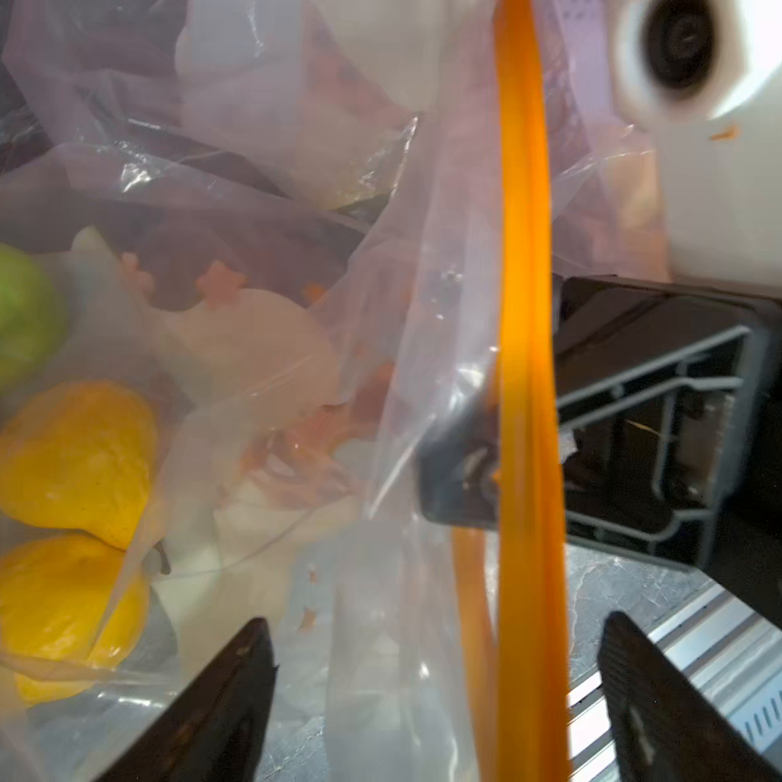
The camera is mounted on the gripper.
Please indicate whether the gripper jaws are to the right or left of the green pear at <4, 324> in the image.
Answer: right
To reach where the green pear at <4, 324> sits, must the orange zip strip at <543, 579> move closer to the camera or farther from the camera?
Answer: farther
Seen in the photo, is the orange zip strip at <543, 579> positioned left or right of the green pear at <4, 324>?
Answer: right
Which way does the green pear at <4, 324> have to go in the picture to reach the orange zip strip at <543, 579>? Up or down?
Answer: down
